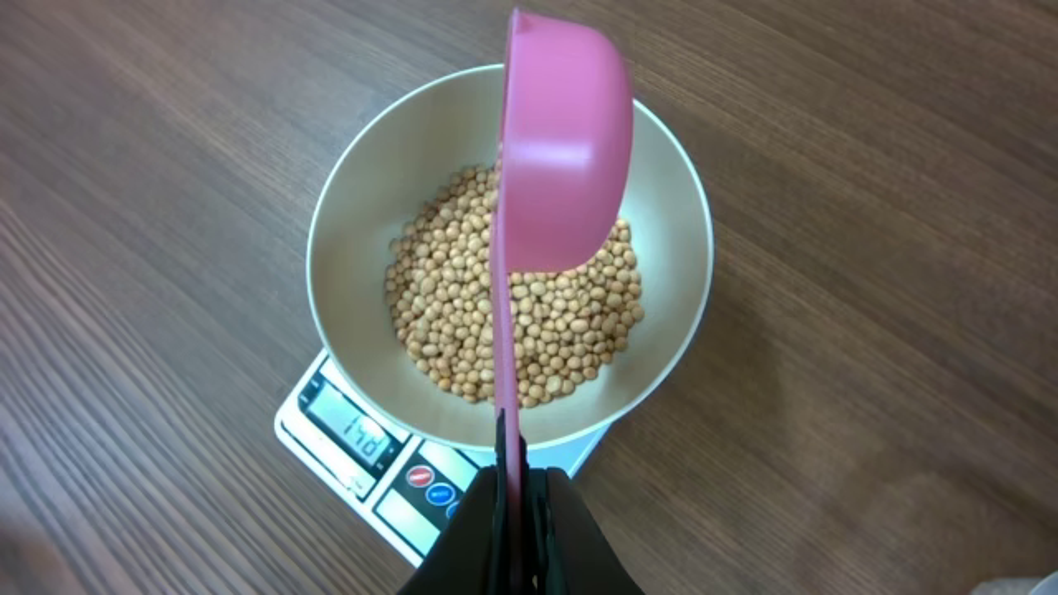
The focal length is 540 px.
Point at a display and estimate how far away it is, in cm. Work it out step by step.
Location: (333, 407)
Edges: (318, 393), (381, 454)
Apparent span = sqrt((381 - 318)**2 + (454 - 393)**2) = 88 px
True span ~ 5.0 cm
Depth = focal length * true span / apparent span = 540 * 5.0 / 88 = 30.7 cm
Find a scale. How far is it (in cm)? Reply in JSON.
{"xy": [399, 476], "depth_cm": 28.4}
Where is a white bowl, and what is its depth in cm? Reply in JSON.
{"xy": [427, 138], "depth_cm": 26.1}
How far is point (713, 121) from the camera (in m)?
0.335
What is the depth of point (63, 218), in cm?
37.4
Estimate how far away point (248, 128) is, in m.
0.375
